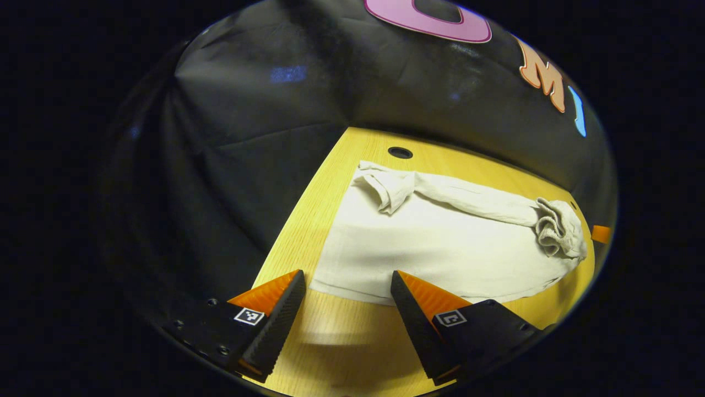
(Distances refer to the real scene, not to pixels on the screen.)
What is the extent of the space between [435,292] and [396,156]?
0.289 meters

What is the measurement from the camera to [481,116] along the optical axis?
0.284m

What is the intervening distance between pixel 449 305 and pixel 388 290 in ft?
0.247

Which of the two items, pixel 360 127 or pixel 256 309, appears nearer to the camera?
pixel 256 309

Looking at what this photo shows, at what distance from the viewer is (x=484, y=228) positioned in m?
0.200

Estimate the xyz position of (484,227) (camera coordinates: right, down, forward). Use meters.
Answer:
(0.192, 0.041, 0.201)

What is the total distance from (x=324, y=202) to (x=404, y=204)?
0.106m

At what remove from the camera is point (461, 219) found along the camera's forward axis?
212 millimetres

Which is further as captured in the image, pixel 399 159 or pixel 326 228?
pixel 399 159

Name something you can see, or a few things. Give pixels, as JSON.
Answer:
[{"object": "yellow wooden table", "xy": [341, 342]}]

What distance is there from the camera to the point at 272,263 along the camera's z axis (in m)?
0.163

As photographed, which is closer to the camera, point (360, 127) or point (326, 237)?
point (326, 237)

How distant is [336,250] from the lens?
0.178m

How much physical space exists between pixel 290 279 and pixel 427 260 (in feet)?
0.454

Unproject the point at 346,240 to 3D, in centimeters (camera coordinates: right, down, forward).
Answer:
(-0.7, 4.7, 18.7)

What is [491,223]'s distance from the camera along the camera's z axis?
0.206 meters

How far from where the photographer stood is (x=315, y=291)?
0.479 feet

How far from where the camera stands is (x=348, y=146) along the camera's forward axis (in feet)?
1.134
